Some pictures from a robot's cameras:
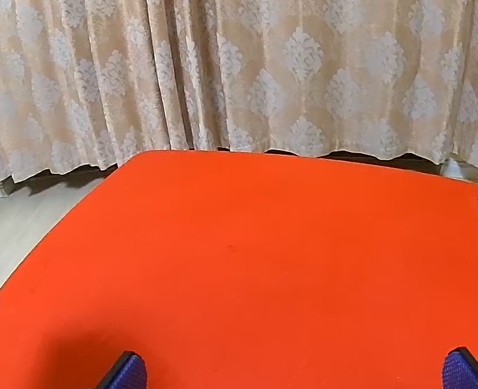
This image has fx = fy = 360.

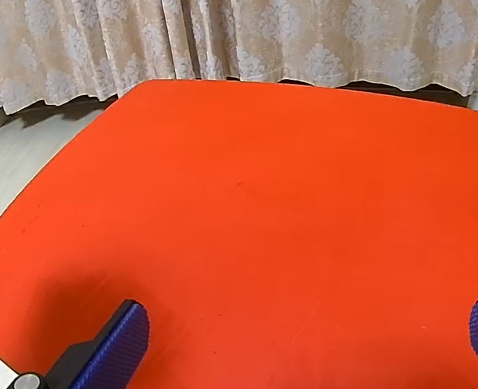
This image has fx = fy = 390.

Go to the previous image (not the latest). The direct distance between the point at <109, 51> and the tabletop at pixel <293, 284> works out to 117.8 cm.
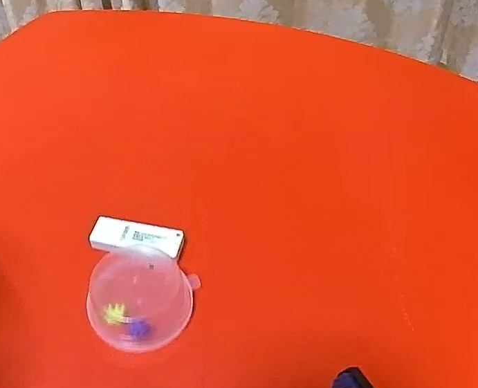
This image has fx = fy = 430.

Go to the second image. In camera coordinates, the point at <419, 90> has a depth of 127.7 cm.
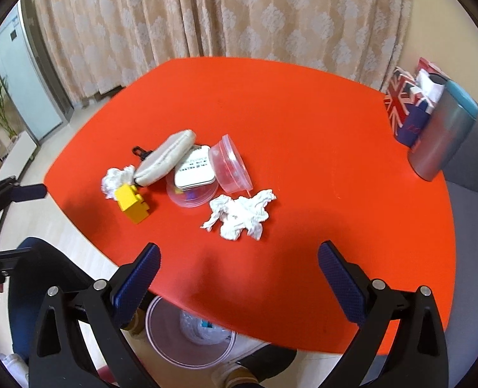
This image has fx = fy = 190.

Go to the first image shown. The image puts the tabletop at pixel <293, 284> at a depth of 36.7 cm.
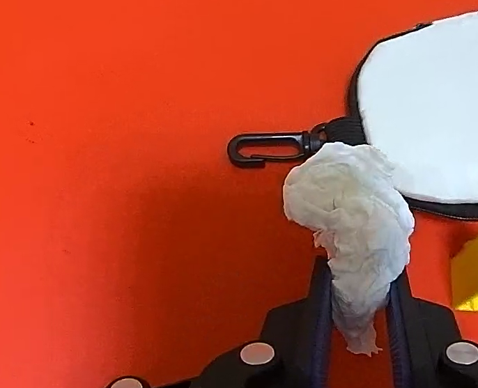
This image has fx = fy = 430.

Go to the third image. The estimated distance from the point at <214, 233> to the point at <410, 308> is 13.4 cm.
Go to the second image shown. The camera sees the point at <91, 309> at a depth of 33.5 cm.
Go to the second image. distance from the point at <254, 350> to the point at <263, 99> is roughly 38.9 cm
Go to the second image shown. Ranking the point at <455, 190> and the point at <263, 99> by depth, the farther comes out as the point at <263, 99>.
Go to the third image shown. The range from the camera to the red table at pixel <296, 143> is 34.3 cm.
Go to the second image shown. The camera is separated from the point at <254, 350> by 28.6 cm.
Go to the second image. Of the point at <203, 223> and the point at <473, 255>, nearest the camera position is the point at <473, 255>.
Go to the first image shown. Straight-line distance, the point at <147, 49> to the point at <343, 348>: 118.3 cm.
